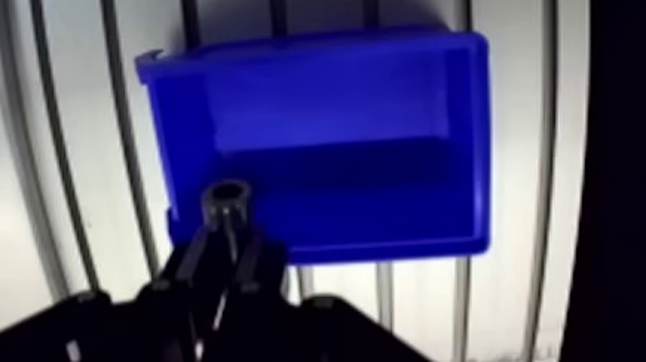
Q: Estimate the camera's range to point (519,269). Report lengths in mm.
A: I'd say 344 mm.
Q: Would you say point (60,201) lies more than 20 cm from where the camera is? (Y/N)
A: Y
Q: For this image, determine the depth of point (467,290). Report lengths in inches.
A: It's 14.1 in away.
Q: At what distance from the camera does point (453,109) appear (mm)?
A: 293 mm.
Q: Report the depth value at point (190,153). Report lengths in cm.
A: The depth is 30.8 cm.
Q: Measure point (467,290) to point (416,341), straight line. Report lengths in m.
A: Looks like 0.049 m.
